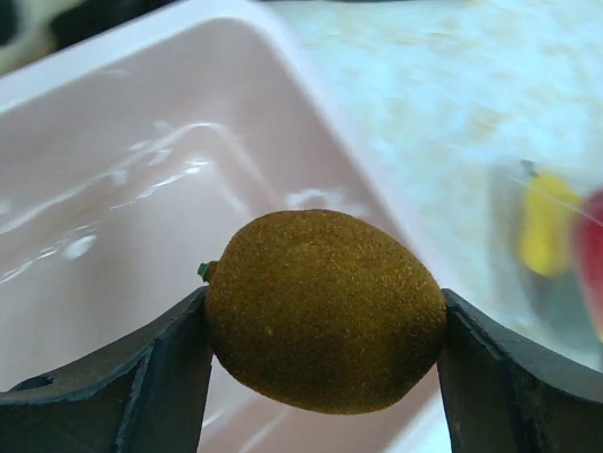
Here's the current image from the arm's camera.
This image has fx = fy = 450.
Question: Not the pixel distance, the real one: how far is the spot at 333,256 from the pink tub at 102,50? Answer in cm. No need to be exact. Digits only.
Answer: 13

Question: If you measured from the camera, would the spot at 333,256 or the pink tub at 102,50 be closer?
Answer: spot at 333,256

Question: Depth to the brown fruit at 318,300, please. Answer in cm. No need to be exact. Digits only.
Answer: 11

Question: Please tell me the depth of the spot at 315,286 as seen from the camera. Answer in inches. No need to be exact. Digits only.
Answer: 4

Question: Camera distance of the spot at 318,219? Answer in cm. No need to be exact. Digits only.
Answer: 12

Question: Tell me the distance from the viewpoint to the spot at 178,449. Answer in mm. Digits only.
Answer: 108

